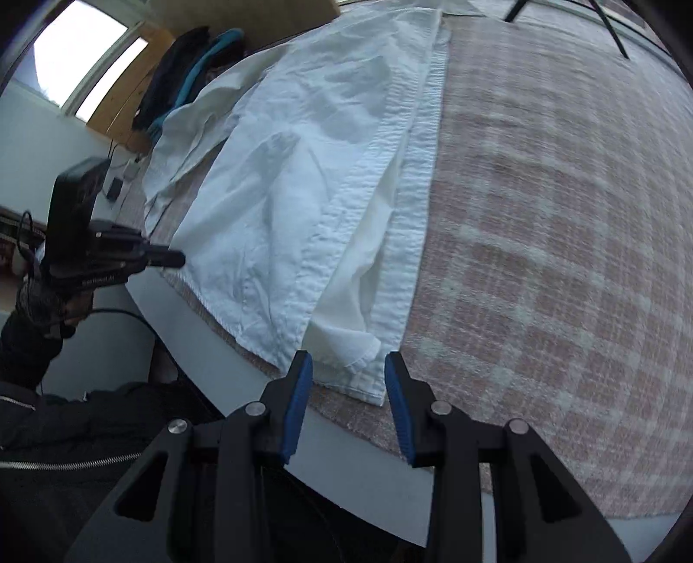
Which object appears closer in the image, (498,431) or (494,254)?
(498,431)

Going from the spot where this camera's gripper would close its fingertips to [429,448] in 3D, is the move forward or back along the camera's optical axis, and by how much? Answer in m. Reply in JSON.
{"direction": "back", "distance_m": 0.064}

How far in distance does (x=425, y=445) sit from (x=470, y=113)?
0.242 meters

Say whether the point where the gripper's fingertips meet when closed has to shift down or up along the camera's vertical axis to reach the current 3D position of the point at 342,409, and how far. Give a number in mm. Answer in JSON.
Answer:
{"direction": "down", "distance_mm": 48}

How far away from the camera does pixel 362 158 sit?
0.190m

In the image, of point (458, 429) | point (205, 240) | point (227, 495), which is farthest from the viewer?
point (205, 240)

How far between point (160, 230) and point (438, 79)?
44.8cm

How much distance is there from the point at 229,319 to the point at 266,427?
0.161 meters

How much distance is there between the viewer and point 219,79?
1.032 feet

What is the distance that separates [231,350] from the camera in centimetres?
22.9

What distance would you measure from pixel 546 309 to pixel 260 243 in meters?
0.214

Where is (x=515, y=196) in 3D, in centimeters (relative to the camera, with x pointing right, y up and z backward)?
(11.8, 6.4, -15.1)

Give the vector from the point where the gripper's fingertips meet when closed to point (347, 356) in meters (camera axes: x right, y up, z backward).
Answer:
(-0.001, -0.004, -0.025)

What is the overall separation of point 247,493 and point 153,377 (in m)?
1.244

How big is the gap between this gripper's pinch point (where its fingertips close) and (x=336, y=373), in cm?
5.1

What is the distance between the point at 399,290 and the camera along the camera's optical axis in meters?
0.172

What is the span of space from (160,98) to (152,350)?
3.059 feet

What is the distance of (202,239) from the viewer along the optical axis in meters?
0.228

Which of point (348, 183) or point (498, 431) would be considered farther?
point (348, 183)

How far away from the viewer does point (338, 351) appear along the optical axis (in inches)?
6.07

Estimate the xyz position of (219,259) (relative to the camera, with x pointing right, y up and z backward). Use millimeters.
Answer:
(-116, 27, -223)

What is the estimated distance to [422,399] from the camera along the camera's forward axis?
0.085m

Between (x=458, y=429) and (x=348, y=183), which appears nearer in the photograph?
(x=458, y=429)

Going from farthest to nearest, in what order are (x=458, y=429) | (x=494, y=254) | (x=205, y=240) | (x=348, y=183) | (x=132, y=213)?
1. (x=132, y=213)
2. (x=205, y=240)
3. (x=348, y=183)
4. (x=494, y=254)
5. (x=458, y=429)

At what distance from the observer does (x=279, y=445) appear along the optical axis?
65 millimetres

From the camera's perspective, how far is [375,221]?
178 millimetres

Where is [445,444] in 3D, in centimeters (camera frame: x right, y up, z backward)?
(2.8, -4.4, -6.2)
